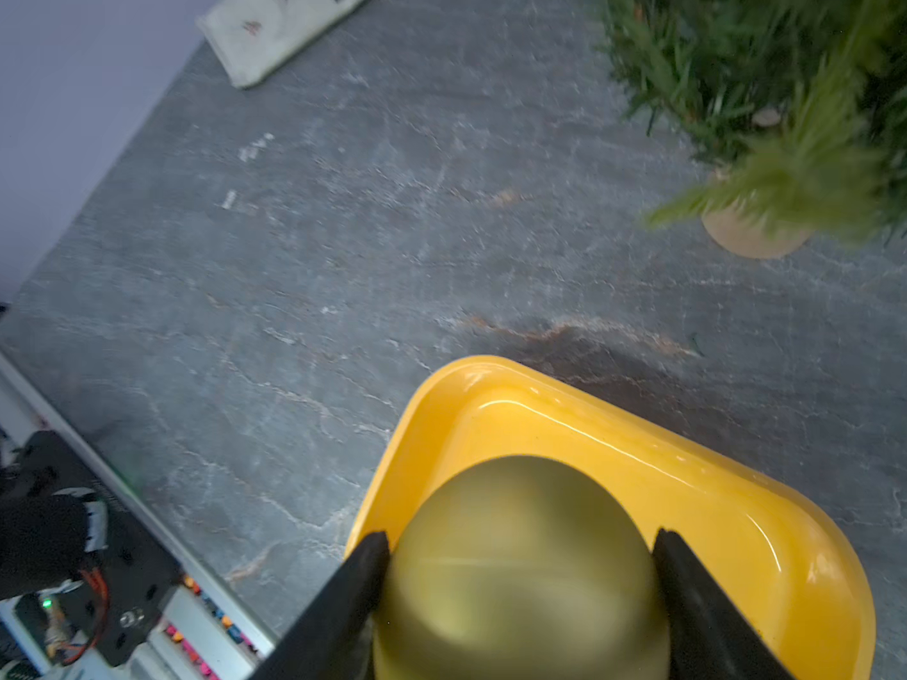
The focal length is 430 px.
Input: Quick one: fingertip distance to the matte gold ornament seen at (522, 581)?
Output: That's about 1.0 inches.
